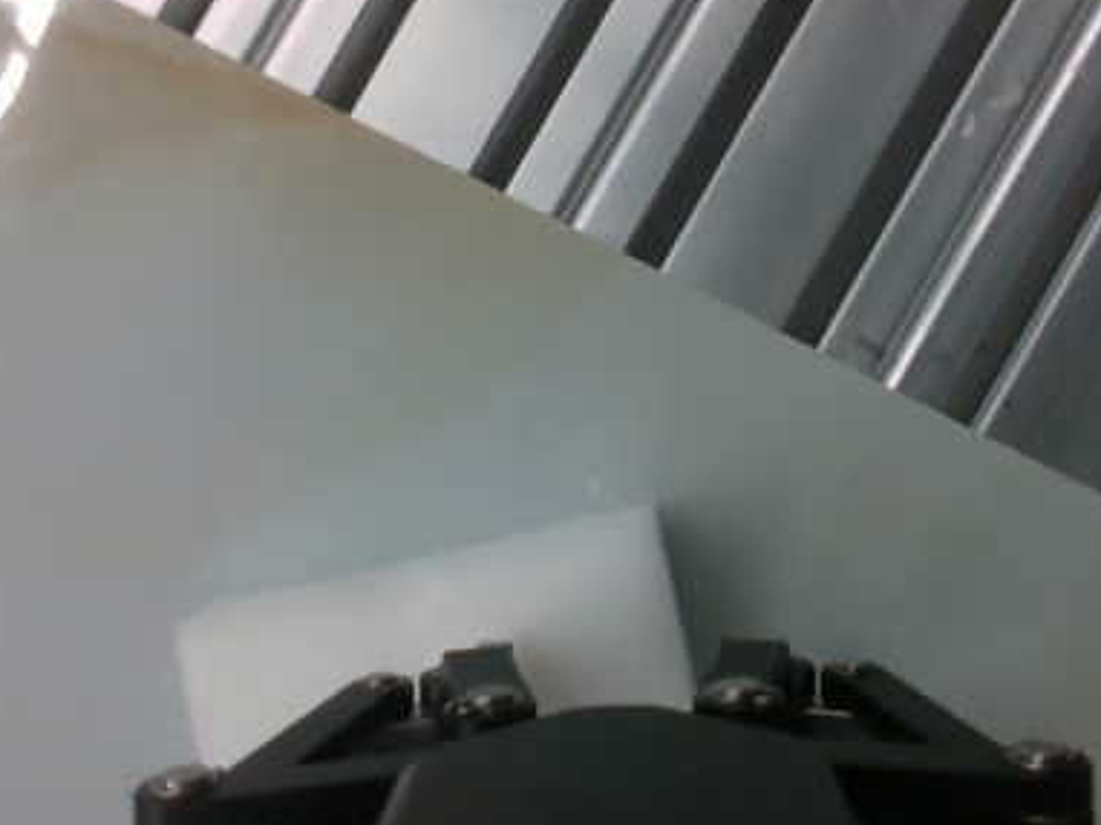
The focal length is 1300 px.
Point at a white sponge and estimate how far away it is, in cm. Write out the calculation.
Location: (560, 589)
Endpoints: (189, 701), (675, 603)
Size in pixels = sqrt((675 - 189)^2 + (701 - 603)^2) = 496 px
Actual size: about 9.9 cm
Depth = focal length * actual size / size in pixels = 1300 * 9.9 / 496 = 25.9 cm
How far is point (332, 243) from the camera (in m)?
0.30
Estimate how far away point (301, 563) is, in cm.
29.4
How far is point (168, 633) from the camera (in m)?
0.29
